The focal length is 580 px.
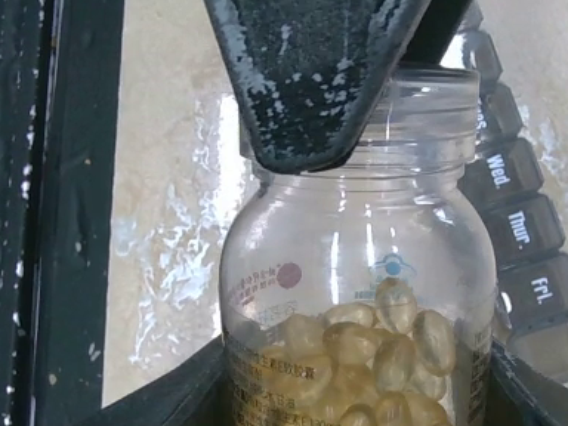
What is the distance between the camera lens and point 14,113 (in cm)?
32.0

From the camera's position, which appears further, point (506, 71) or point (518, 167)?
point (506, 71)

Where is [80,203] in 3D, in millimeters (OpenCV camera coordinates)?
(-101, -4, 310)

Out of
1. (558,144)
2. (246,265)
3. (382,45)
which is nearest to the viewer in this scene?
(382,45)

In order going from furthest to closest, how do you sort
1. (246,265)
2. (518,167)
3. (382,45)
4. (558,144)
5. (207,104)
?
(207,104)
(558,144)
(518,167)
(246,265)
(382,45)

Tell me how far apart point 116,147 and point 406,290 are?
25.1 centimetres

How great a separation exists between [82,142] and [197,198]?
69 mm

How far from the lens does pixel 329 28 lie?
2.94 inches

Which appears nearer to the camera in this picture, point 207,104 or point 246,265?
point 246,265

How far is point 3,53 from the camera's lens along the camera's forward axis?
12.92 inches

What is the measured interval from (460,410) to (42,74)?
0.30m

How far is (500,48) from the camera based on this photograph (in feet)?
0.97

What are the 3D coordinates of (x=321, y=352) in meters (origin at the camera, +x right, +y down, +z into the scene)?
(0.006, 0.022, 0.091)

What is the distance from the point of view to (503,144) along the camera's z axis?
261 millimetres

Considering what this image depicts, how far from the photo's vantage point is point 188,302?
0.941 feet

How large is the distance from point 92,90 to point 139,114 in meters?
0.03

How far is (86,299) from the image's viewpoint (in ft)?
0.97

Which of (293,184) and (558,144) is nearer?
(293,184)

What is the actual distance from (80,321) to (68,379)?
0.091 ft

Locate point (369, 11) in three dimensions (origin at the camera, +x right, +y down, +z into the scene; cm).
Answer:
(1.1, -2.5, 7.3)

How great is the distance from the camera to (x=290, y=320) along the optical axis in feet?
0.31

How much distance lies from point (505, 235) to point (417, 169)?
0.592 ft

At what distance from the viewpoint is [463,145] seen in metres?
0.09
